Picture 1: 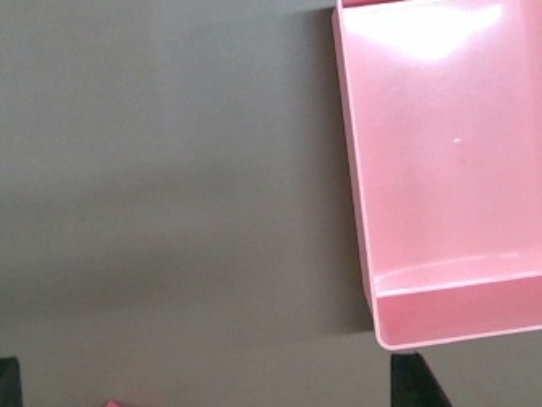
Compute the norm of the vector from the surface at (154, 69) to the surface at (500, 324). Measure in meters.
Approximately 0.406 m
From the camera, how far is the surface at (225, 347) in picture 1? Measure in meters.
Approximately 0.676 m
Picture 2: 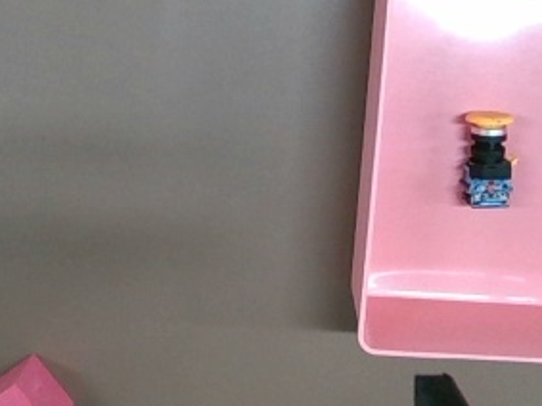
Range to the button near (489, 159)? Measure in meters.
Approximately 0.626 m
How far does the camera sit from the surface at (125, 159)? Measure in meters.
Approximately 0.642 m
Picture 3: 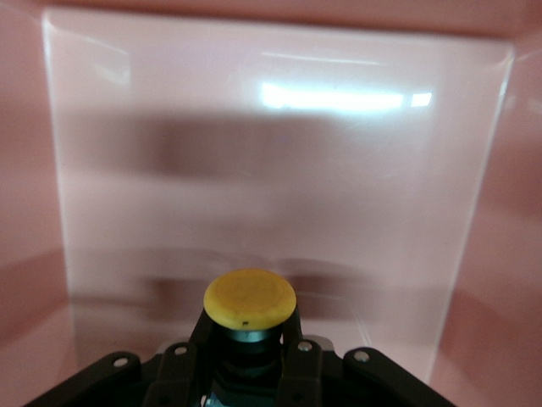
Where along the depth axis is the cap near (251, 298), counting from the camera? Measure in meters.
Approximately 0.143 m
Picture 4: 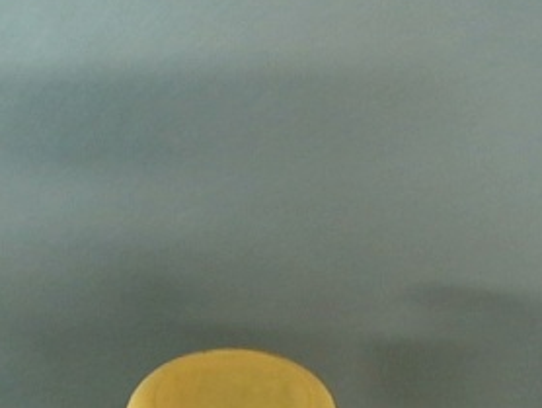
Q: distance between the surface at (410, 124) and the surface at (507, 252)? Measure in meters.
Approximately 0.047 m
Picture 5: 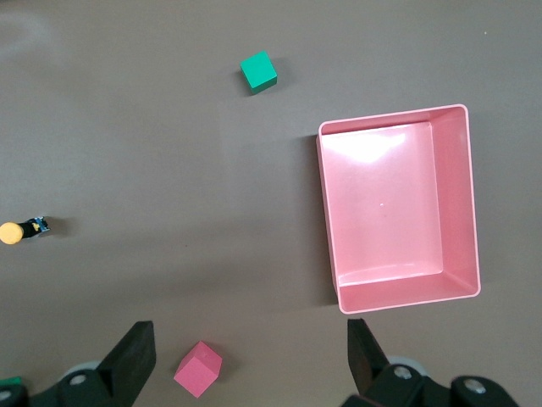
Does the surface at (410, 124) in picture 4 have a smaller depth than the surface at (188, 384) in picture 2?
Yep
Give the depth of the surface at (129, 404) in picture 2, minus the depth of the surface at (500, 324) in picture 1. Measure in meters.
0.108 m
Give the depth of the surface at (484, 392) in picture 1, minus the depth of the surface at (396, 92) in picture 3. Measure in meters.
0.541 m
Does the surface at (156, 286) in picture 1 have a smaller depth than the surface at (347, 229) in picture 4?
Nope
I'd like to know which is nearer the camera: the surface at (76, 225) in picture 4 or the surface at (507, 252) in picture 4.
The surface at (507, 252) in picture 4
